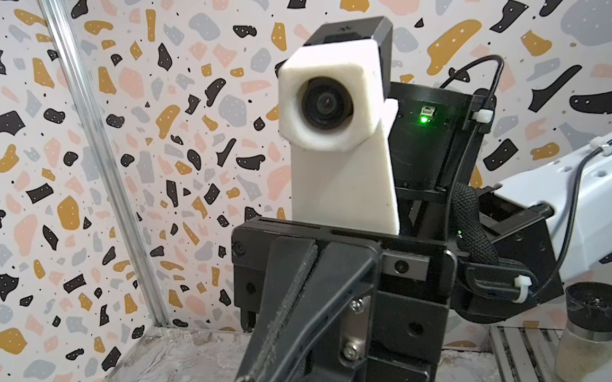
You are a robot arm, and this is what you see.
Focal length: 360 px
[INFO] distance from camera to the spot at pixel [132, 368]: 67.5 centimeters.
[INFO] distance from camera to the spot at pixel [53, 99]: 66.0 centimeters.
[INFO] distance from camera to the spot at pixel [236, 250]: 17.7 centimeters.
[INFO] distance from camera to the spot at pixel [254, 29]: 64.0 centimeters.
[INFO] distance from camera to the spot at pixel [255, 231]: 17.2 centimeters.
